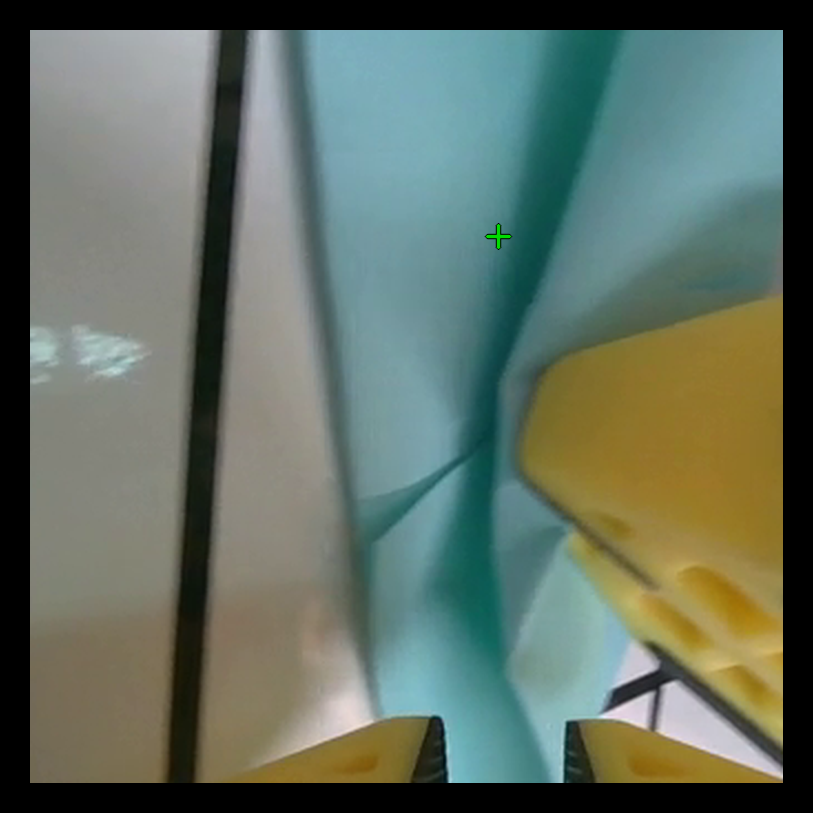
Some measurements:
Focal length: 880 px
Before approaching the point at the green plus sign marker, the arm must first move 0.001 m left and 0.046 m up.
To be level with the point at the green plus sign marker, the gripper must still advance 0.042 m.
